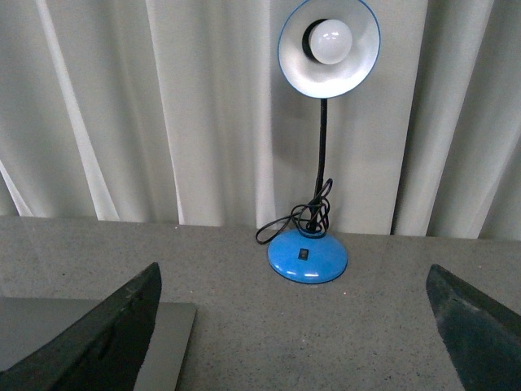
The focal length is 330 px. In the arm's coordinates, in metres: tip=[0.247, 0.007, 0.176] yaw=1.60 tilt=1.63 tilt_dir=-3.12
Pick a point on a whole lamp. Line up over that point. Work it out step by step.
Whole lamp: pixel (325, 48)
Going straight down, the gripper lands: below the picture
Gap right in the picture ≈ 0.067 m
Gap up in the picture ≈ 0.327 m
Picture right, in the arm's axes = (cos(yaw), sin(yaw)) = (cos(1.60), sin(1.60)) = (-0.029, 1.000)
Picture up, in the arm's axes = (-sin(yaw), cos(yaw)) = (-1.000, -0.029)
Move = gap right · picture right + gap up · picture up = 0.067 · (-0.029, 1.000) + 0.327 · (-1.000, -0.029) = (-0.329, 0.058) m
Goal = tip + move = (0.247, 0.007) + (-0.329, 0.058) = (-0.082, 0.065) m
Distance to move = √((-0.329)² + 0.058²) = 0.334 m
Lined up before moving (within 0.02 m)? 0.334 ≥ 0.02, so no
